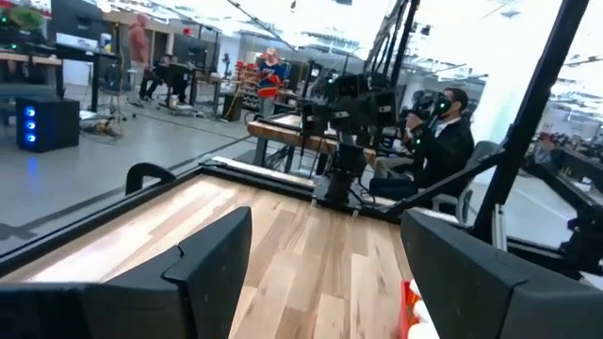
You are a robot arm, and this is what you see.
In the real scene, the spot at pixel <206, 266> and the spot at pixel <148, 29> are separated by 19.5 feet, point to point.
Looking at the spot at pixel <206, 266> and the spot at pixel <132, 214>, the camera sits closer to the spot at pixel <206, 266>.
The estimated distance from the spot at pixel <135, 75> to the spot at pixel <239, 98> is 5.8 feet.
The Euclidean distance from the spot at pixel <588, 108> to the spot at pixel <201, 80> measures 18.2 feet.
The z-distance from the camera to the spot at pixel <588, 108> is 12.4 feet.
